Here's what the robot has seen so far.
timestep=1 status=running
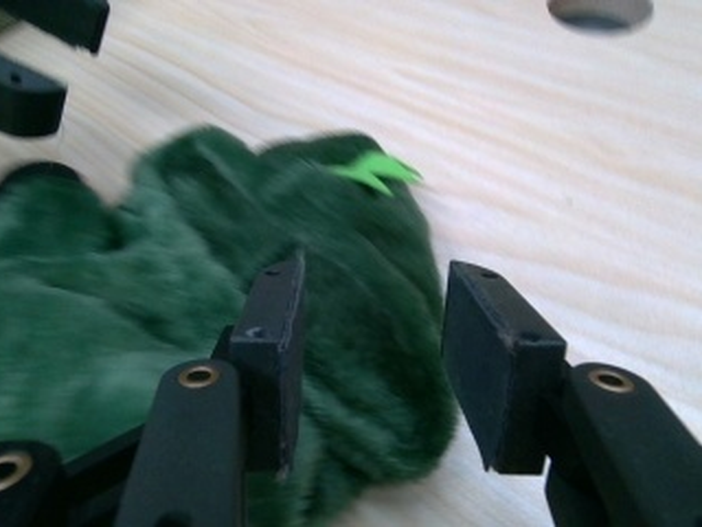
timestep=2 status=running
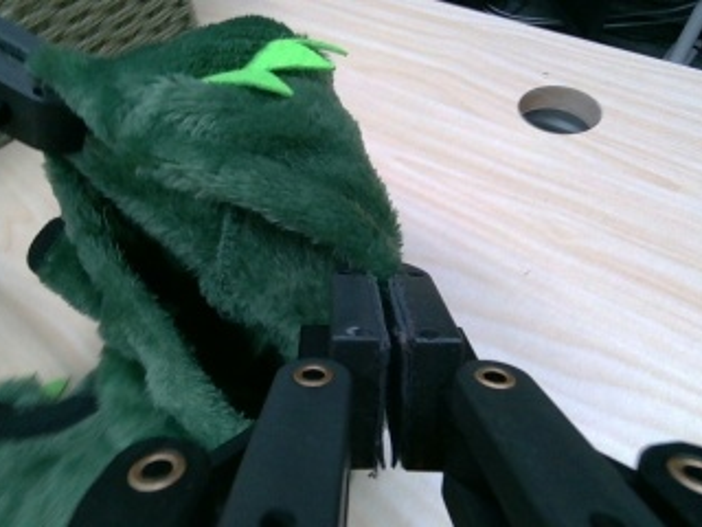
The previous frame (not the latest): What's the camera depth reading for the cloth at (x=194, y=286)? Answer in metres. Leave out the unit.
0.133
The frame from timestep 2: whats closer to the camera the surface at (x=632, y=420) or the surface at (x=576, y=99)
surface at (x=632, y=420)
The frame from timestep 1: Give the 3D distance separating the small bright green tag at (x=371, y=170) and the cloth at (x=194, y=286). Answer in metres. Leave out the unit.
0.066
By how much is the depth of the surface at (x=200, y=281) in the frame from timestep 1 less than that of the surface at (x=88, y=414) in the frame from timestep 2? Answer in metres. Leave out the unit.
0.055
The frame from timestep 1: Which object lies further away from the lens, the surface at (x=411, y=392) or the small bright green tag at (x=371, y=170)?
small bright green tag at (x=371, y=170)
